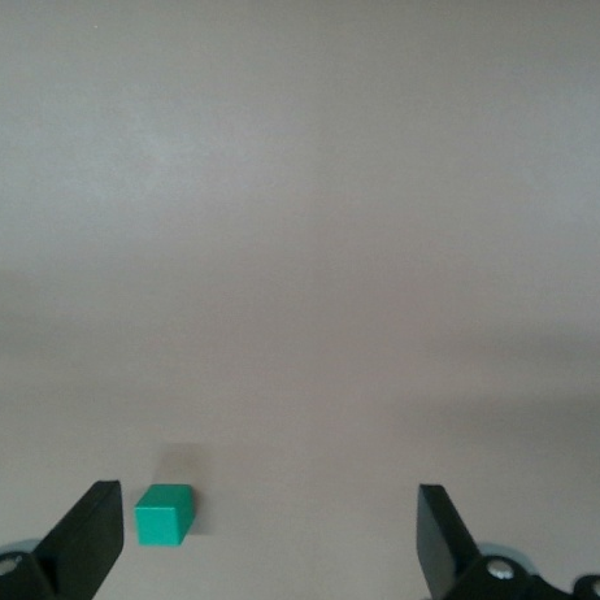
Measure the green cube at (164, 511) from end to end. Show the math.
Physical size ~ 6.5 cm
Endpoints: (164, 485), (164, 544)
Size in the image = 544 - 485 = 59 px
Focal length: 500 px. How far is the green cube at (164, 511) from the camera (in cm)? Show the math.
Distance from the camera = focal length * physical size / size in the image = 500 * 6.5 / 59 = 55.1 cm
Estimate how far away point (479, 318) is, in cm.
52.9
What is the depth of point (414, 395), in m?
0.550
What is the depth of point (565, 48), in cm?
47.4
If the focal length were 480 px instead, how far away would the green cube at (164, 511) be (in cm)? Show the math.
Distance from the camera = focal length * physical size / size in the image = 480 * 6.5 / 59 = 52.9 cm
